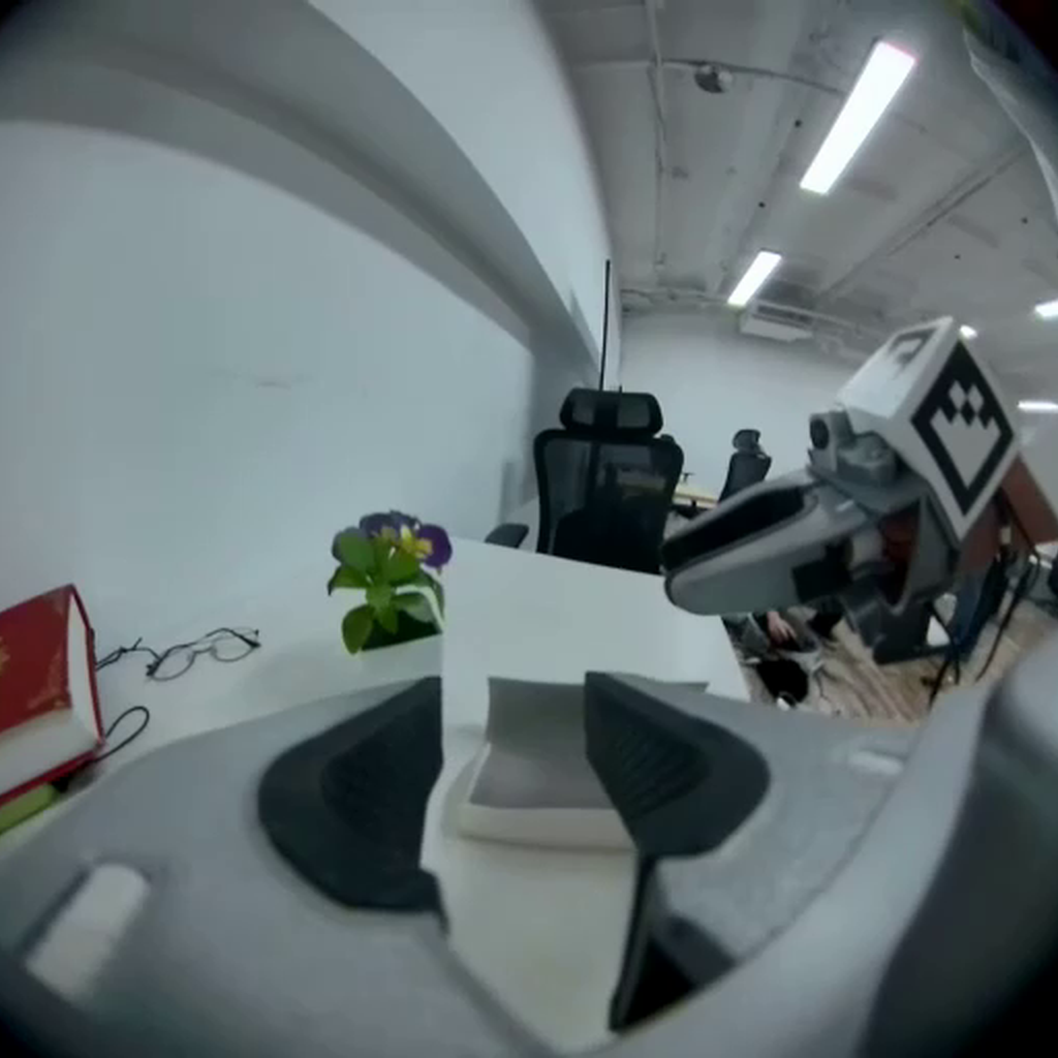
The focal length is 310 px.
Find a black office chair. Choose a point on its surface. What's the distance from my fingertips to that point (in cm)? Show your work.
Where the fingertips would meet: at (520, 670), depth: about 11.0 cm
Black office chair: at (612, 494), depth: about 99.0 cm
Ahead = object depth - fingertip depth = 99.0 - 11.0 = 88.0 cm
Right of the fingertips: about 36.7 cm
Down from the fingertips: about -16.0 cm
Straight-line distance = sqrt(ahead^2 + right^2 + down^2) = sqrt(88.0^2 + 36.7^2 + (-16.0)^2) = 96.7 cm
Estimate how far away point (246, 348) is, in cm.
28.9
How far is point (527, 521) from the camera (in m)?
1.425
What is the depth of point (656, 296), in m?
2.933
